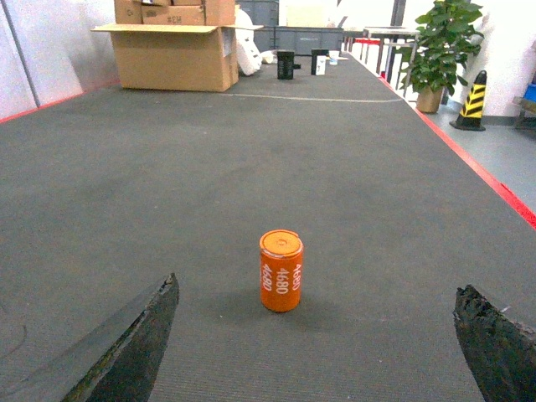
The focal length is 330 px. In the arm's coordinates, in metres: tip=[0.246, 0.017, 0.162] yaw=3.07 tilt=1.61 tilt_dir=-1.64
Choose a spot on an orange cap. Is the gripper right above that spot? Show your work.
Orange cap: pixel (280, 270)
Where the gripper would land: below the picture
Gap right in the picture ≈ -0.007 m
Gap up in the picture ≈ 0.188 m
Picture right, in the arm's axes = (cos(yaw), sin(yaw)) = (cos(3.07), sin(3.07)) = (-0.997, 0.072)
Picture up, in the arm's axes = (-sin(yaw), cos(yaw)) = (-0.072, -0.997)
Move = gap right × picture right + gap up × picture up = -0.007 × (-0.997, 0.072) + 0.188 × (-0.072, -0.997) = (-0.007, -0.188) m
Target = tip + move = (0.246, 0.017) + (-0.007, -0.188) = (0.239, -0.171) m
Distance to move = √((-0.007)² + (-0.188)²) = 0.188 m
Lined up (within 0.02 m)? 0.188 ≥ 0.02, so no
